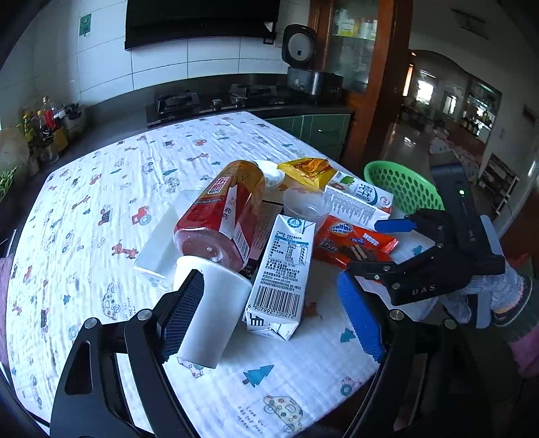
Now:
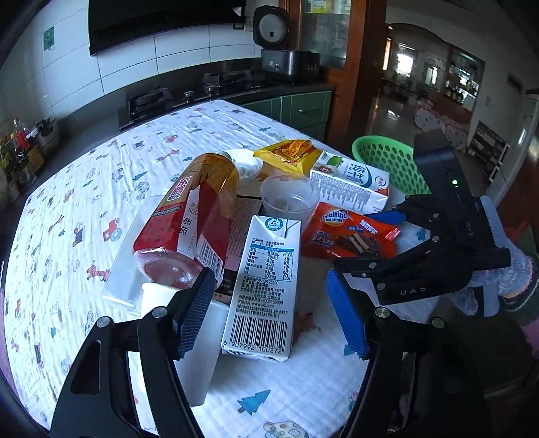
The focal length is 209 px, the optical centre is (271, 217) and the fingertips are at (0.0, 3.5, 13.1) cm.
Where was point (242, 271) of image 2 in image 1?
[267, 254]
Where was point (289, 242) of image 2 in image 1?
[305, 237]
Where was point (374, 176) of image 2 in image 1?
[379, 196]
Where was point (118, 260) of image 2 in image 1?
[151, 240]
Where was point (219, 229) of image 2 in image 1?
[249, 223]
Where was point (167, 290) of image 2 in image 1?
[204, 263]
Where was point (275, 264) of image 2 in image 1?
[293, 252]
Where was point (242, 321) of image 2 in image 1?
[265, 290]
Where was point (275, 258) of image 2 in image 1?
[293, 247]
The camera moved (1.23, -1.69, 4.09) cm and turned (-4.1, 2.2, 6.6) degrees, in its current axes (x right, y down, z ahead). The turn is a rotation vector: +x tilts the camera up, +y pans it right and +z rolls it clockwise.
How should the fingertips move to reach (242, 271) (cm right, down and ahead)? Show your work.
In image 1: (267, 254)
Lens distortion: small
Corrected for the turn = (267, 254) rotated by (4.1, -2.2, -6.6) degrees = (262, 239)
Shift in y = 239 − 271 = -32 px
Pixels from centre = 239 − 217 = 22 px
Depth = (focal length × move down − pixels from centre × move ahead) ÷ shift = (209 × (-1.69) − 22 × 4.09) ÷ (-32) = (-353.21 − 89.98) ÷ (-32) = -443.19 ÷ (-32) = 13.8 cm
Right of the camera ≈ -2.0 cm
Down from the camera ≈ 3.7 cm
From the fingertips = (right, down, depth) − fingertips = (-2.0, 3.7, 13.8) − (0.0, 3.5, 13.1) = (-2.0, 0.2, 0.7) cm
Between the fingers? maybe
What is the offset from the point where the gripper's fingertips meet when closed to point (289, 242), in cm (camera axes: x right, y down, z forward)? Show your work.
In image 1: (305, 237)
Lens distortion: small
Corrected for the turn = (305, 237) rotated by (4.1, -2.2, -6.6) degrees = (298, 218)
Shift in y = 218 − 242 = -24 px
Pixels from centre = 218 − 217 = 1 px
Depth = (focal length × move down − pixels from centre × move ahead) ÷ shift = (209 × (-1.69) − 1 × 4.09) ÷ (-24) = (-353.21 − 4.09) ÷ (-24) = -357.3 ÷ (-24) = 14.9 cm
Right of the camera = (x − centre x) × depth ÷ focal length = (289 − 271) × 14.9 ÷ 209 = 1.3 cm
Down from the camera = (y − centre y) × depth ÷ focal length = (242 − 217) × 14.9 ÷ 209 = 1.8 cm
From the fingertips = (right, down, depth) − fingertips = (1.3, 1.8, 14.9) − (0.0, 3.5, 13.1) = (1.3, -1.7, 1.8) cm
Between the fingers? no
